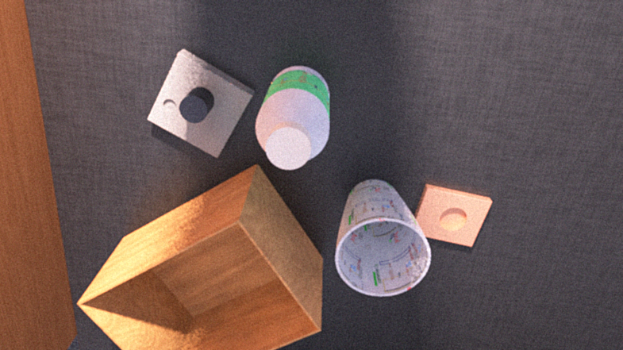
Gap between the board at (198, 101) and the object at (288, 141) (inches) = 0.5
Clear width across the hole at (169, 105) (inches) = 0.5
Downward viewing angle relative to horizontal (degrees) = 65
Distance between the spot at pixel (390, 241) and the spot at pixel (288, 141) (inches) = 7.2
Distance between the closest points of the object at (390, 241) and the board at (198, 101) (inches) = 4.8
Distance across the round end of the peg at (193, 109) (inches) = 0.9
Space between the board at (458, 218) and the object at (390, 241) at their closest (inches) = 0.7
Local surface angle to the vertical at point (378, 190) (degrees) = 9
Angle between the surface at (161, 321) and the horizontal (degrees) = 90
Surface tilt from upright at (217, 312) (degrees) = 0
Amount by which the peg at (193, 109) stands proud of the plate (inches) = 1.1
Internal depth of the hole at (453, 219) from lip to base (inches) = 0.3
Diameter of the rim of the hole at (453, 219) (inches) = 1.0
